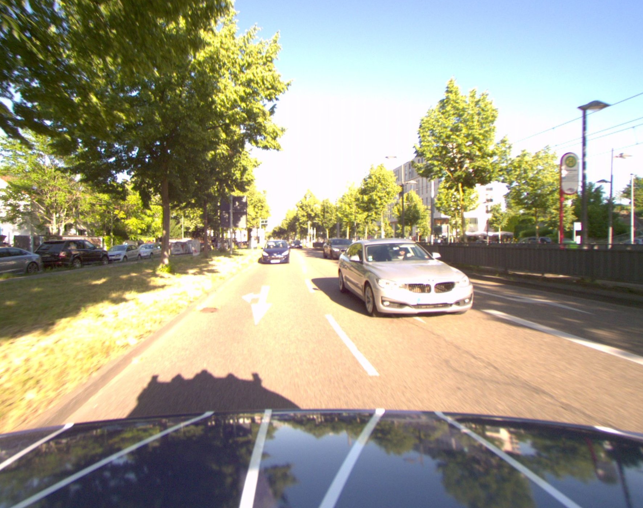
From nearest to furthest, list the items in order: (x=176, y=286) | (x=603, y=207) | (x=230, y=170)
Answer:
(x=176, y=286)
(x=230, y=170)
(x=603, y=207)

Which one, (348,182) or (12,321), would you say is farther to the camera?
(348,182)

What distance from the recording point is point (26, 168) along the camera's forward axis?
27.6m

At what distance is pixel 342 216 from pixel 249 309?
2573 cm

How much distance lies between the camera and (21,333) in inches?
185

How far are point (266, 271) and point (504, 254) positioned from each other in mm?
9802

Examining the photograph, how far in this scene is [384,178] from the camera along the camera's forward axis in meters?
23.1

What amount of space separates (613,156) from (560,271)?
55.9 feet

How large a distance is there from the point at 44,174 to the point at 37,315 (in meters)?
33.2

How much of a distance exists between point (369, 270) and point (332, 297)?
6.54 ft

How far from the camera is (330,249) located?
24.7 meters

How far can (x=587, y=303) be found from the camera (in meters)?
8.48

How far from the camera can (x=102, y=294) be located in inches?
328

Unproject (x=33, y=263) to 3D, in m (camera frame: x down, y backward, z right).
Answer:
(0.45, -13.39, -13.43)

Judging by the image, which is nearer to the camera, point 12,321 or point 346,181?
point 12,321

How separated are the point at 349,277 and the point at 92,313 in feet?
19.5

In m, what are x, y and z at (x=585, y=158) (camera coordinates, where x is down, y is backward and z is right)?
(-2.41, -9.45, 6.41)

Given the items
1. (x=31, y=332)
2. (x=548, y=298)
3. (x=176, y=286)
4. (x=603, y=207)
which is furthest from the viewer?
(x=603, y=207)

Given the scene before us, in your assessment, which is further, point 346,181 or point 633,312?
point 346,181

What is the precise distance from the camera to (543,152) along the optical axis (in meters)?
26.7

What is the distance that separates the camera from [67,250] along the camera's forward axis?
15489 millimetres

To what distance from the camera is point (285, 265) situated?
19568 mm

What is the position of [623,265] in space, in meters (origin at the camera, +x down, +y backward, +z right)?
(0.23, -8.58, 6.50)
